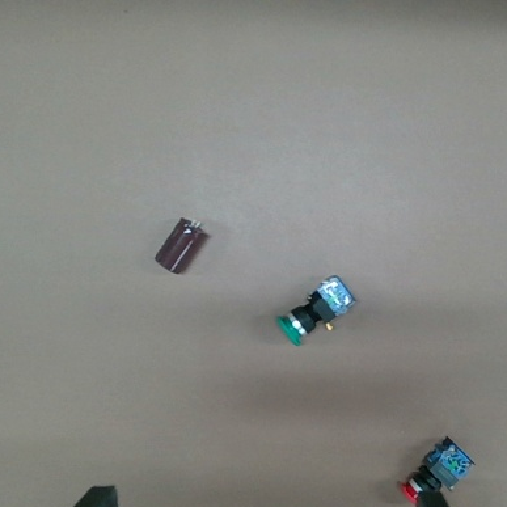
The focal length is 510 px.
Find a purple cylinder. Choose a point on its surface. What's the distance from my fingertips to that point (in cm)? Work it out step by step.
Where the fingertips would meet: at (271, 501), depth ≈ 16.4 cm
Purple cylinder: at (186, 239), depth ≈ 50.2 cm
Ahead = object depth - fingertip depth = 50.2 - 16.4 = 33.8 cm
Right of the fingertips ≈ -10.6 cm
Down from the fingertips ≈ -13.6 cm
Straight-line distance = sqrt(ahead^2 + right^2 + down^2) = sqrt(33.8^2 + (-10.6)^2 + (-13.6)^2) = 37.9 cm
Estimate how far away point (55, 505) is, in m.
0.570
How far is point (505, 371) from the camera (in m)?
0.547
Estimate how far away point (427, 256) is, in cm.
52.9
